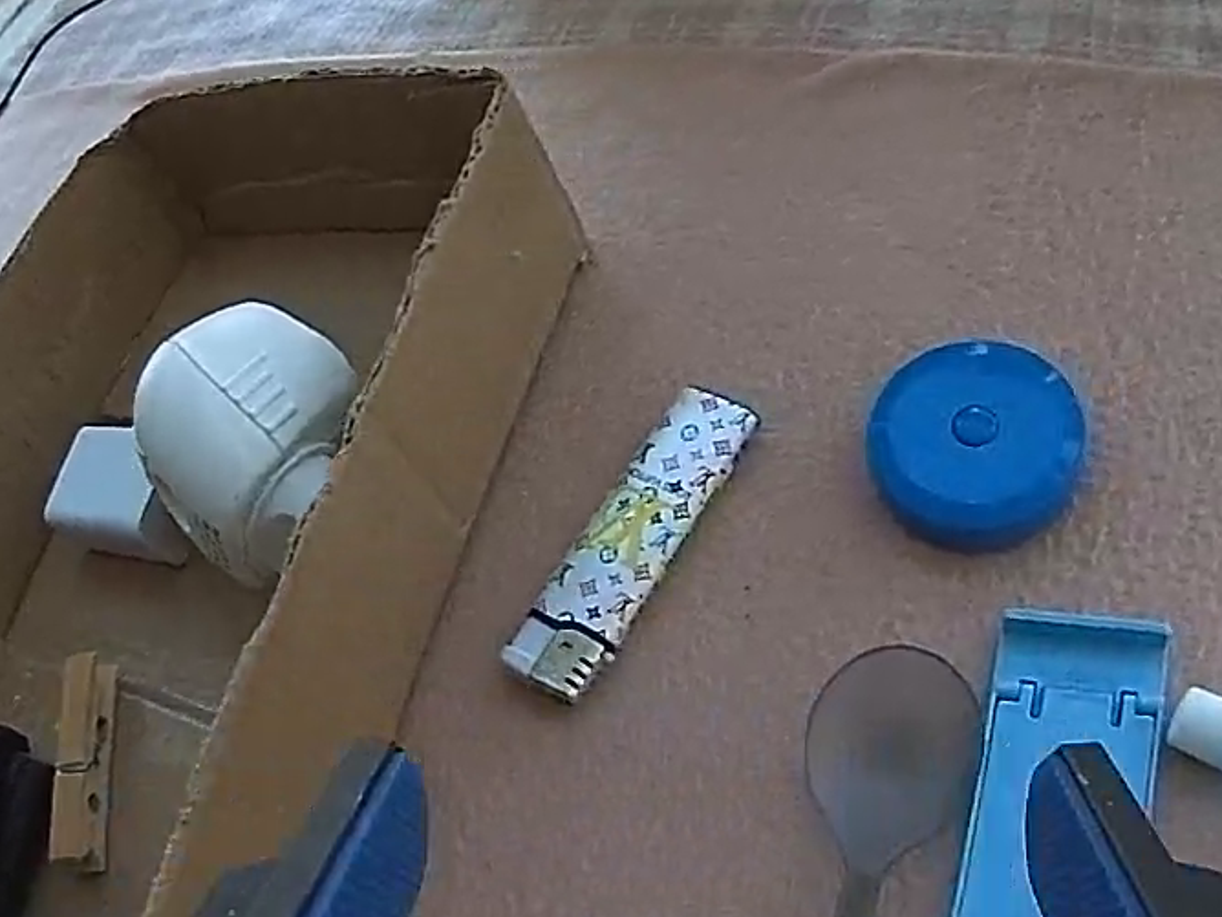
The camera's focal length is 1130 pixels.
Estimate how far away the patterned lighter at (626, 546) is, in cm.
26.4
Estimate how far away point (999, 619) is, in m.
0.235
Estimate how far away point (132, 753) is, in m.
0.266
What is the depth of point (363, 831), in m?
0.095
